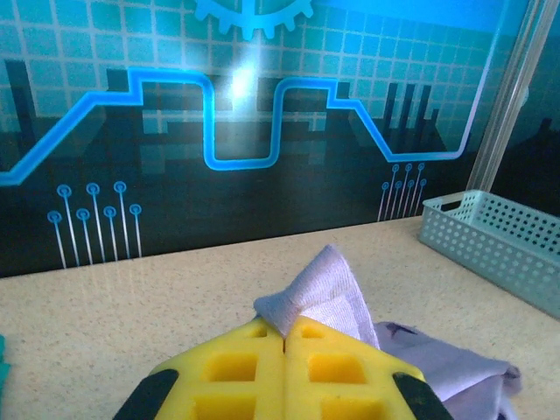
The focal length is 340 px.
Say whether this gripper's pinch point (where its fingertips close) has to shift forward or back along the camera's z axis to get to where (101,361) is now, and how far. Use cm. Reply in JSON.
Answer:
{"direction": "forward", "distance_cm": 28.2}

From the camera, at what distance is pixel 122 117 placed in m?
0.48

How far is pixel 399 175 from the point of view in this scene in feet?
2.42

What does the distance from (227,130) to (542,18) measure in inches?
26.24

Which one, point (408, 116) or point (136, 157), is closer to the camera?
point (136, 157)

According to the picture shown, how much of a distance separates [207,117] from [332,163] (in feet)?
0.84

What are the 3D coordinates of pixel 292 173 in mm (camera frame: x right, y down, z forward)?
(23, -66, 626)

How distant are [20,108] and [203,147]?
23.8 centimetres

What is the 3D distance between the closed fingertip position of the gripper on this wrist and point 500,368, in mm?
347

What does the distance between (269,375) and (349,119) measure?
0.61 m

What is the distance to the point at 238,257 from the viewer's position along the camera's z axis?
588 mm

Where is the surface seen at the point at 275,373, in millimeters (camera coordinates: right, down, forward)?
(-1, 31, 63)

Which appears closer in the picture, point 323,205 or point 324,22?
point 324,22

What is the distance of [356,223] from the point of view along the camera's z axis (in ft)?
2.44

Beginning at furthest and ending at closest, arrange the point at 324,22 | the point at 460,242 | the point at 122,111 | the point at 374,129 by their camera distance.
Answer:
the point at 374,129
the point at 460,242
the point at 324,22
the point at 122,111

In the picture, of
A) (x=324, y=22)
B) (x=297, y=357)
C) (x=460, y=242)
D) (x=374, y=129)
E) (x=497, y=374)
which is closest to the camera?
(x=297, y=357)

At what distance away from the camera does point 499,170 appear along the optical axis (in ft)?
2.61

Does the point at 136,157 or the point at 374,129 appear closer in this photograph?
the point at 136,157

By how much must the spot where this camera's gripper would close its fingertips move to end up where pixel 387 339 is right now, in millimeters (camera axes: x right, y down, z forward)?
(128, 123, 315)

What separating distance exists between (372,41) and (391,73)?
7.3 cm

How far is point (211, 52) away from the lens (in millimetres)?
489

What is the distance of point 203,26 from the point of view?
0.47 meters

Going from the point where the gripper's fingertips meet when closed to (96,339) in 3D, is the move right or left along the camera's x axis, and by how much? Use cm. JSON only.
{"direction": "left", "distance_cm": 22.0}

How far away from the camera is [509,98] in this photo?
0.74 metres

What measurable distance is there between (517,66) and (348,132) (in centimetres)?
41.5

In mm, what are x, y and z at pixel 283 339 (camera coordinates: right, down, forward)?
(1, 29, 76)

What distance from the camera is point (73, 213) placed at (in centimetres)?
49.9
